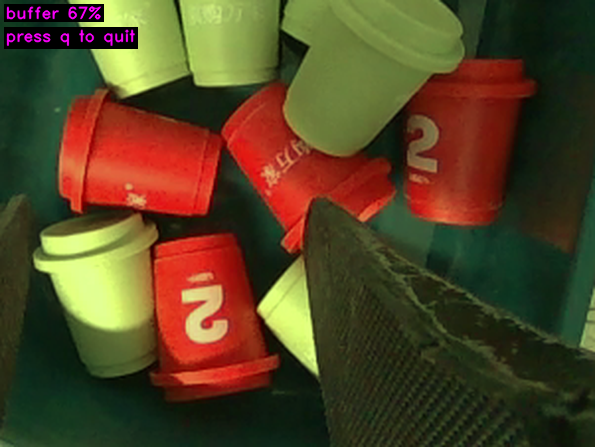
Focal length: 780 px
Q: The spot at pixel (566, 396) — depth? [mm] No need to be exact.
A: 66 mm
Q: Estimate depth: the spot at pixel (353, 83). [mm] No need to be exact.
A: 190 mm
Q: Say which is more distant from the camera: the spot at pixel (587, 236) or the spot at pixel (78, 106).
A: The spot at pixel (78, 106)
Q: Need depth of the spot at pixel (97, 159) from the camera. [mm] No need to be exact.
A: 208 mm
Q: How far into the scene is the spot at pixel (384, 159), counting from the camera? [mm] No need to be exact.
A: 216 mm
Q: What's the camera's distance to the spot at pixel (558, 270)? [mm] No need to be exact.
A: 182 mm
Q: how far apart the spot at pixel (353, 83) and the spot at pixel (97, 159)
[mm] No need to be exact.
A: 72 mm
